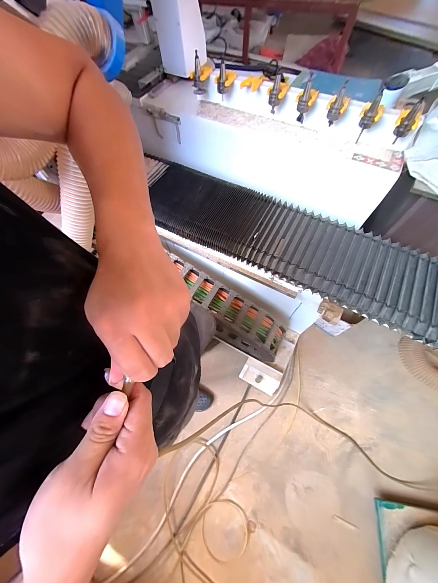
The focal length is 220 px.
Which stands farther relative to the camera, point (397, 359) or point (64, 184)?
point (397, 359)

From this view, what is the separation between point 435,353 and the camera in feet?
4.58

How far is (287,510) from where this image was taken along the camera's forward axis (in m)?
1.15

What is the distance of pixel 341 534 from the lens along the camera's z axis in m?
1.10

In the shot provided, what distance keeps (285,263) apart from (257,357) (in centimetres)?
57.4

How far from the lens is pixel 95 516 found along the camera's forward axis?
149 millimetres

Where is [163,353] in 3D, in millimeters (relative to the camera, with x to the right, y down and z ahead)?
(-45, 50, 178)

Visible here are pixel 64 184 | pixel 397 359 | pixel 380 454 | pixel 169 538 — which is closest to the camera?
pixel 64 184

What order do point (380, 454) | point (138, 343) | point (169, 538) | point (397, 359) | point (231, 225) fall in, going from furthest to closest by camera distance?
point (397, 359) > point (380, 454) > point (169, 538) > point (231, 225) > point (138, 343)

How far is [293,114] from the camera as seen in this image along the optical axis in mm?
1050

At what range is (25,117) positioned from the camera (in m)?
0.20

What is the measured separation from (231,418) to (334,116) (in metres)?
1.55

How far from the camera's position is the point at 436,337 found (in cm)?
78.6

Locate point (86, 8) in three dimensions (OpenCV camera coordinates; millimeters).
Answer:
(-366, -781, 610)

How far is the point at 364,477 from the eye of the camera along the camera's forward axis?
3.920 feet

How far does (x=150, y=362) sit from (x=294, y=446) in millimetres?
1459

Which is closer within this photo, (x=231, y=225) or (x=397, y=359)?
(x=231, y=225)

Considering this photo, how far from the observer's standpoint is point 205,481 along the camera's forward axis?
46.39 inches

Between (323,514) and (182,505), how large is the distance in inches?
28.54

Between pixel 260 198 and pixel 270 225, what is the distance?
0.16 meters

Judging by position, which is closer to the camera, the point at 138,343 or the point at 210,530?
the point at 138,343

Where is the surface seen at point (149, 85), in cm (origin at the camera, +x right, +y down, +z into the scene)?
(-37.4, -111.6, 119.6)

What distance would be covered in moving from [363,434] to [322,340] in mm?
560
